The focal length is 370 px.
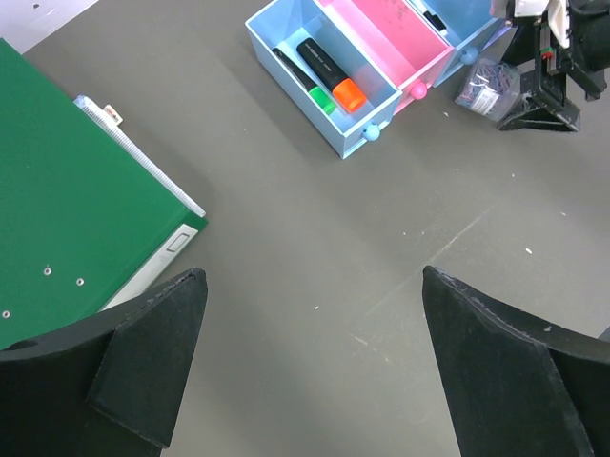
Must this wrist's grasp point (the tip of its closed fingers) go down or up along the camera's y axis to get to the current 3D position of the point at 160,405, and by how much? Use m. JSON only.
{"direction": "down", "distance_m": 0.033}

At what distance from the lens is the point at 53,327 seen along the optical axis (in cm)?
34.0

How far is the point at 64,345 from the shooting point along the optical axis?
0.244ft

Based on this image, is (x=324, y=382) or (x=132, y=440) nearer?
(x=132, y=440)

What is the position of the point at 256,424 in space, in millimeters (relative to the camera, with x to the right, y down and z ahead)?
(-57, 210, 397)

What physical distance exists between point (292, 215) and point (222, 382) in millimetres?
199

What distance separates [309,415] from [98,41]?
0.52m

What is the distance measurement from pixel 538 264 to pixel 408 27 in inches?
12.01

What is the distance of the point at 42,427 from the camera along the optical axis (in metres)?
0.07

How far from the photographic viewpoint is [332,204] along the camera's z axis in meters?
0.43

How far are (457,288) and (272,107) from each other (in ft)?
1.27

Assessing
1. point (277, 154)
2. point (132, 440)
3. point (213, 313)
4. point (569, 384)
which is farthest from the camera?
point (277, 154)

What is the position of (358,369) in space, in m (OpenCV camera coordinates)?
(0.053, 0.154, 0.405)

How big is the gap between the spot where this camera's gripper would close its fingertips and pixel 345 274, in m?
0.28

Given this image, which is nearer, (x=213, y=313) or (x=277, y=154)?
(x=213, y=313)

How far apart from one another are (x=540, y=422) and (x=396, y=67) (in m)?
0.45

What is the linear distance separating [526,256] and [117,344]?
1.461ft

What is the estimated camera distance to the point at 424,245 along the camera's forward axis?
0.42 meters

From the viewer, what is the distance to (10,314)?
1.123ft

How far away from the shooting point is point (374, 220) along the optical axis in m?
0.43

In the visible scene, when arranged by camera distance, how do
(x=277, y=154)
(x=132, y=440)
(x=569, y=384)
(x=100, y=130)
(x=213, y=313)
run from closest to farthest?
(x=569, y=384) < (x=132, y=440) < (x=100, y=130) < (x=213, y=313) < (x=277, y=154)

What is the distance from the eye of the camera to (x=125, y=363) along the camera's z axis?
8.9 cm

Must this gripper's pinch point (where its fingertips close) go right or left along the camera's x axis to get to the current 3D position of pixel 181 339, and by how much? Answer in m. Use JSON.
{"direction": "left", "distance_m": 0.044}

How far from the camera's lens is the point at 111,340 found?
8.3 cm

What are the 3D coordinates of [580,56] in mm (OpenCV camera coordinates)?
(225, -143, 306)

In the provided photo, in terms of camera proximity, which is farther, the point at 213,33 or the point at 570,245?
the point at 213,33

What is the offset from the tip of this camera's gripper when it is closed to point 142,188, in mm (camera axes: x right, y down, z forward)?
(-163, -58, 210)
